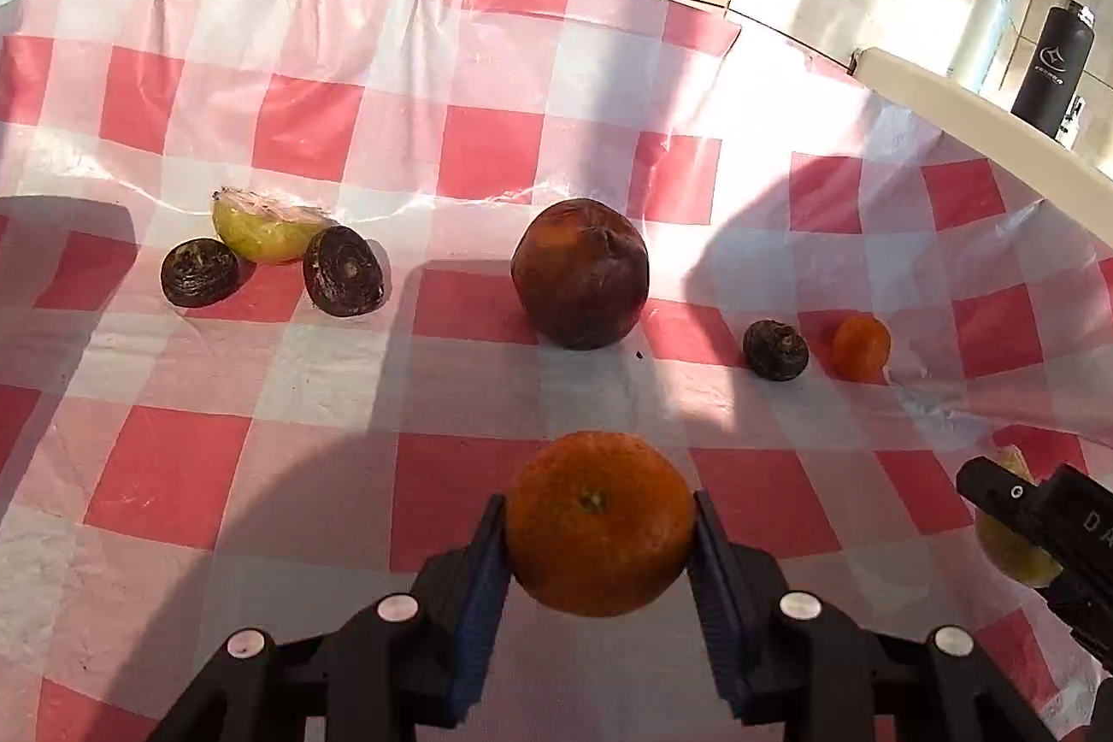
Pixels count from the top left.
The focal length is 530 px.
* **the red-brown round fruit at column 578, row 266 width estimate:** 6.0 cm
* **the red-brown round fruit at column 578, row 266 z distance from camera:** 21.0 cm
